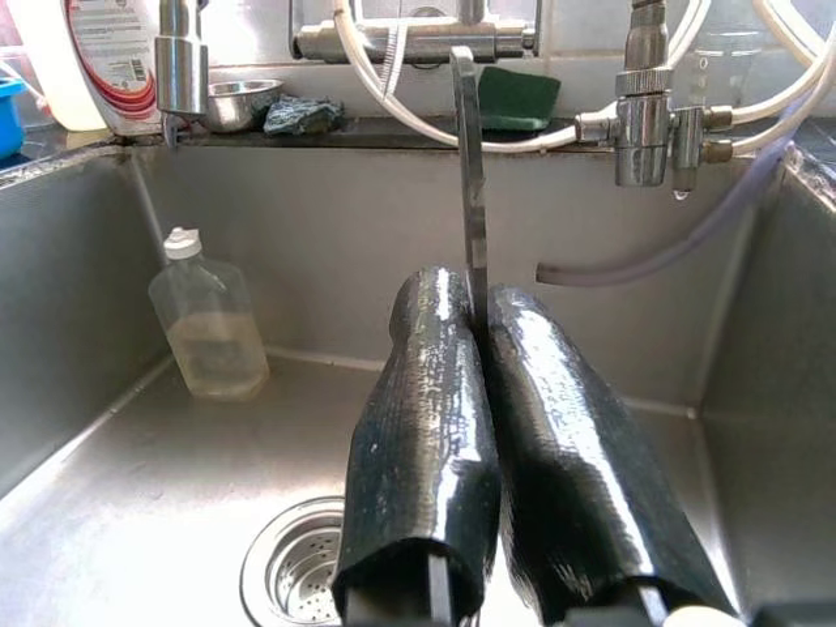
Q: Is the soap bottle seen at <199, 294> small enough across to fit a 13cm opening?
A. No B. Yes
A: B. Yes
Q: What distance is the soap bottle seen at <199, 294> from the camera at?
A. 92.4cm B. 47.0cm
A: B. 47.0cm
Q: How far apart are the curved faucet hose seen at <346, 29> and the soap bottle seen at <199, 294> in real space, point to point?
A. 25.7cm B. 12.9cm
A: A. 25.7cm
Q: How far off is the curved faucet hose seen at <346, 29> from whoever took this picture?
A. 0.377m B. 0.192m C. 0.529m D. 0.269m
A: A. 0.377m
